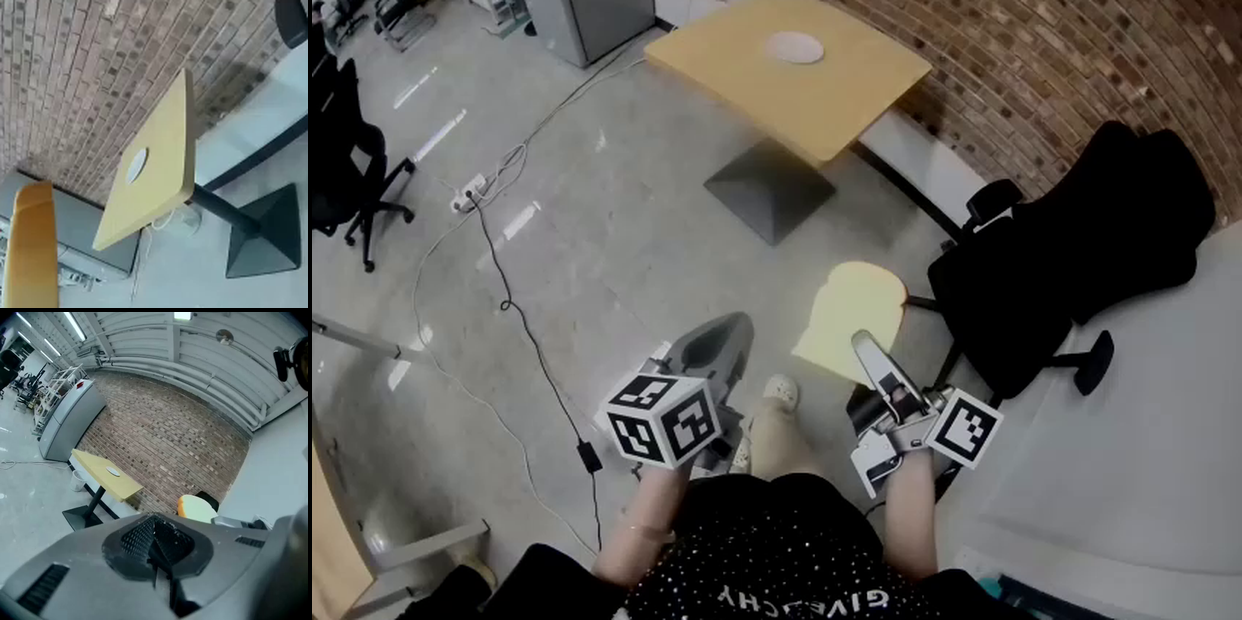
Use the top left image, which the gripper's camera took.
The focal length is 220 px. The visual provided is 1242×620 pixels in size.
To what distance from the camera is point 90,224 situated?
212.4 centimetres

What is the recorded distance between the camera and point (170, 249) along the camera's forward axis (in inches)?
72.09

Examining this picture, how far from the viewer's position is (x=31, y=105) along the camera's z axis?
1418mm

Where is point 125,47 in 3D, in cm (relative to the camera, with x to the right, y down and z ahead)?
(-10.2, -52.3, 114.4)

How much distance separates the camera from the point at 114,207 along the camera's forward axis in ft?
3.32

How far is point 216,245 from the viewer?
146.3cm

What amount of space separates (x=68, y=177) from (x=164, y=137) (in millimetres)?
1464

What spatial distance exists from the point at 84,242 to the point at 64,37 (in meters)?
1.72

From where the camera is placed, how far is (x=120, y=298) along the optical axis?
6.619 ft

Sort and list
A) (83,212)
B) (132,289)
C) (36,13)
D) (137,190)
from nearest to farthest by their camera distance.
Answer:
(137,190) < (36,13) < (132,289) < (83,212)

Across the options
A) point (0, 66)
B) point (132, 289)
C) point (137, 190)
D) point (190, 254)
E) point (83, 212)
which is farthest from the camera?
point (83, 212)

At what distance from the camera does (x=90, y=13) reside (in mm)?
1013

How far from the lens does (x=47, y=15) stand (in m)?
1.00

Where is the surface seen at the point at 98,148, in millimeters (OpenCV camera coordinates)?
(-403, -52, 1694)

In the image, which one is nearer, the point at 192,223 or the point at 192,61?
the point at 192,61

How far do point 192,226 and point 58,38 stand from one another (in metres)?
1.46

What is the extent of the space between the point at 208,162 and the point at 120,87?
0.76 m

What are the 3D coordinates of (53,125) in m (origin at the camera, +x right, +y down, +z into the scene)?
(-0.697, -0.231, 1.560)

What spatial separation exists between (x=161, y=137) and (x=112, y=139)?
789mm

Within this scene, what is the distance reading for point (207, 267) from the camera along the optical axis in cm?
141.2

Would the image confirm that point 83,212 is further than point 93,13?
Yes

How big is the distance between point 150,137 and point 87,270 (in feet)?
6.08
